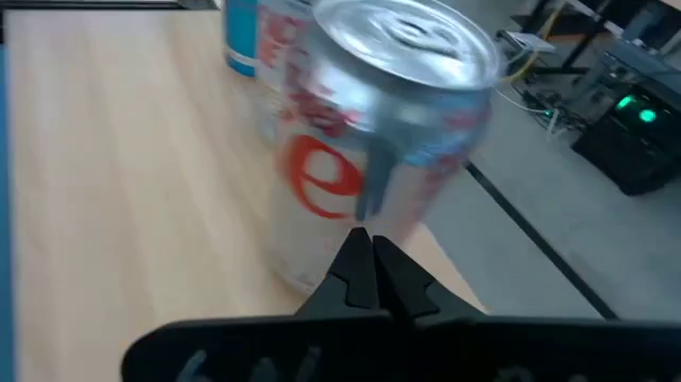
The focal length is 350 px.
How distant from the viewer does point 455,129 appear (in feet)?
0.370

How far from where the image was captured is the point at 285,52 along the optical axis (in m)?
0.170

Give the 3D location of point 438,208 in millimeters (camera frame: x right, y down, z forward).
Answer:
(446, 78, 1568)

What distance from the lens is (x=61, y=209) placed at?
0.171m

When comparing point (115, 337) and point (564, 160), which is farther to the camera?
point (564, 160)

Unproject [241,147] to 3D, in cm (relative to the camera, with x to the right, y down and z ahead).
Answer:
(-6.4, -2.8, 22.3)

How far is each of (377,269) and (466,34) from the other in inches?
3.71

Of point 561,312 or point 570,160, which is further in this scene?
point 570,160

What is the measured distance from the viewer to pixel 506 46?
2.782 m

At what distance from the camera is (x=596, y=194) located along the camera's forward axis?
1.897 meters

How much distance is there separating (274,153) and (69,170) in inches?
4.36

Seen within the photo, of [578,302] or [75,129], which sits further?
[578,302]

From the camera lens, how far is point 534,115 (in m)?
2.278

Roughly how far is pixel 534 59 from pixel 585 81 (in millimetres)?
401

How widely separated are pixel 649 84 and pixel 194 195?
253.3 centimetres

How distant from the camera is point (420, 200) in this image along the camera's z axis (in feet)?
0.424

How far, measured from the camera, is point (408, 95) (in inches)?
4.17

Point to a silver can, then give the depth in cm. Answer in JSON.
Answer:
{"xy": [318, 191], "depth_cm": 12.7}
